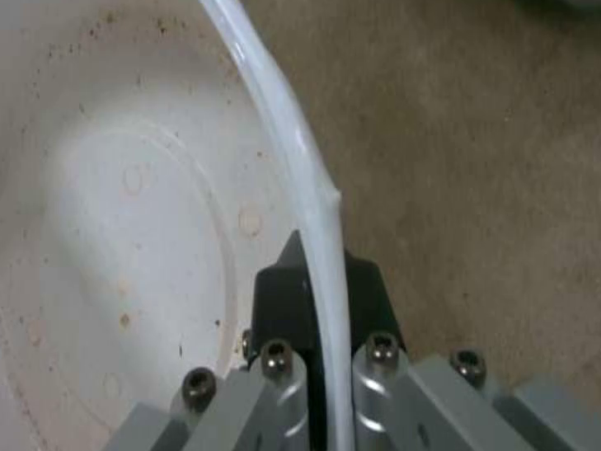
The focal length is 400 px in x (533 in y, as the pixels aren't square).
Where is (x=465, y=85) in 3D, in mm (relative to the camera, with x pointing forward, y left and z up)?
(607, -242, 155)

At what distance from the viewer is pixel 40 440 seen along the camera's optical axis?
0.198 meters

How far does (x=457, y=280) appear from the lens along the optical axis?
0.619 meters

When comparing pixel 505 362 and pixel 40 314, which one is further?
pixel 505 362

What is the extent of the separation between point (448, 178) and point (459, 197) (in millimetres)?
27

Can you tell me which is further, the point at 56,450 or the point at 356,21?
the point at 356,21

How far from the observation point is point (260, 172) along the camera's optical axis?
0.591ft

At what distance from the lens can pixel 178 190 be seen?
0.190m

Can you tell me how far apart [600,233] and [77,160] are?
2.033 ft

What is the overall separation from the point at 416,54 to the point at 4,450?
2.026 ft

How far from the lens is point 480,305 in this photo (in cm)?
60.7

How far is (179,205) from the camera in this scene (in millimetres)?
191

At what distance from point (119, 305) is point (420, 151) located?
0.531 metres

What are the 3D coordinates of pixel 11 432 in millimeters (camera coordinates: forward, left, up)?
(195, 146, -79)

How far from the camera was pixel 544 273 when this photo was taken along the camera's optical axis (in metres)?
0.576

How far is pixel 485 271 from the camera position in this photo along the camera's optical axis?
603 mm

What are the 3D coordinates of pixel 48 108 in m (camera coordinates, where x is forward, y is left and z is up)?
(0.191, 0.125, 0.043)

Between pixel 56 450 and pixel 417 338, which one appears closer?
pixel 56 450

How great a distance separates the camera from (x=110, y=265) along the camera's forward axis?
19.7 centimetres

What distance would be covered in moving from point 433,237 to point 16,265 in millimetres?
555

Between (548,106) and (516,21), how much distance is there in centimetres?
9.9
